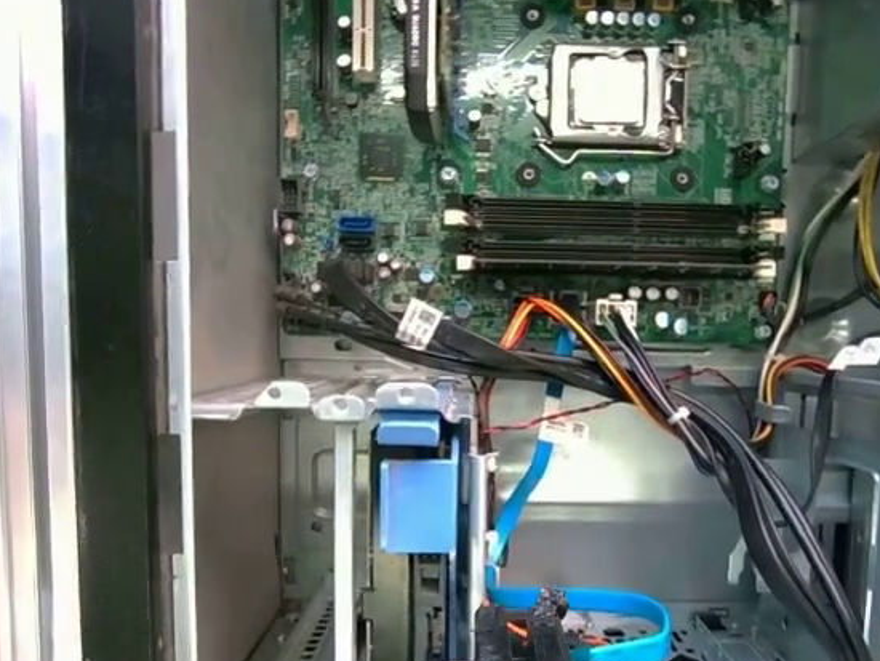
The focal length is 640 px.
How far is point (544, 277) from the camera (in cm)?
30.6
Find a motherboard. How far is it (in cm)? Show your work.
Pixel: (492, 151)
Edges: (281, 160), (782, 170)
Span in pixels = sqrt((782 - 281)^2 + (170 - 160)^2) = 501 px
Physical span: about 24.3 cm
Distance = focal length * physical span / span in pixels = 640 * 24.3 / 501 = 31.0 cm
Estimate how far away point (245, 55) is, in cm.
26.1
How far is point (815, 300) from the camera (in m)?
0.32
